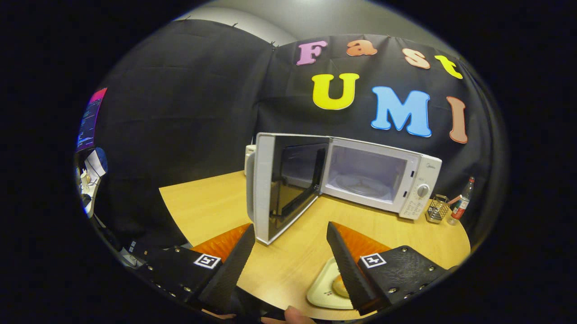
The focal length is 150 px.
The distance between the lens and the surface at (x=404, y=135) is 57.7cm.
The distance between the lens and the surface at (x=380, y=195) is 43.2cm.
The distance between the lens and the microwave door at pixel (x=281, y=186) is 24.0cm.
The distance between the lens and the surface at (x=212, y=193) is 41.1cm.
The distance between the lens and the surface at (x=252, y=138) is 108.9cm.
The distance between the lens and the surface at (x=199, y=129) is 75.0cm.
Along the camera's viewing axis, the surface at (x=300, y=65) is 84.0cm out.
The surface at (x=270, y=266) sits 19.6cm from the camera.
